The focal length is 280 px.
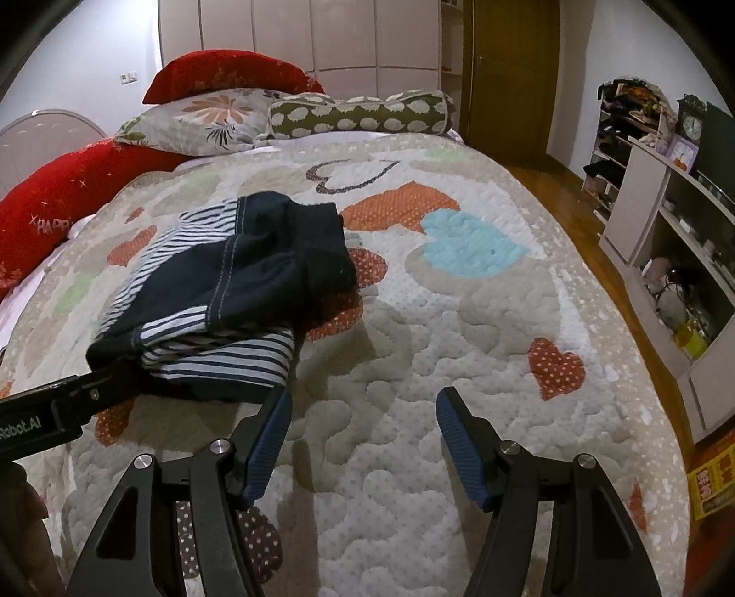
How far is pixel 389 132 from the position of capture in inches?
20.01

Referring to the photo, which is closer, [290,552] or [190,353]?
[290,552]

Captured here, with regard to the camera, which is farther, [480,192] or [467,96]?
[467,96]

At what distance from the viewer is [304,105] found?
1.575 feet

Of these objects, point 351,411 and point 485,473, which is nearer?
point 485,473

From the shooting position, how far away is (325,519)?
0.100 m

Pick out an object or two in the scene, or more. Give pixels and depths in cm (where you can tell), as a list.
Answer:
- spotted bolster (359, 113): 48.4 cm
- floral pillow (202, 115): 46.9 cm
- brown door (510, 78)
- pants (230, 276): 14.7 cm

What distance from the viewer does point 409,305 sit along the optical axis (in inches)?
7.05

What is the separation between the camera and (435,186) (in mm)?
283

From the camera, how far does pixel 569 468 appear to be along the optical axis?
0.202 feet

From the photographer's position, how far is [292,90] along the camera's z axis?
67.9cm

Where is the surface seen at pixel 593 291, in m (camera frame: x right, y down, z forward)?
(0.214, -0.023, 0.196)

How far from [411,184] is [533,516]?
0.316m

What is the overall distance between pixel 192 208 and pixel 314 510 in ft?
1.287

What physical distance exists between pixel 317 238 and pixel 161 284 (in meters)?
0.099

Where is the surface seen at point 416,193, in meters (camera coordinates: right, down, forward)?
(0.057, -0.129, 0.274)

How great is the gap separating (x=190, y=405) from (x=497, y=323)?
196mm

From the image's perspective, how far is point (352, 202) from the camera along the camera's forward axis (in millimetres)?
277
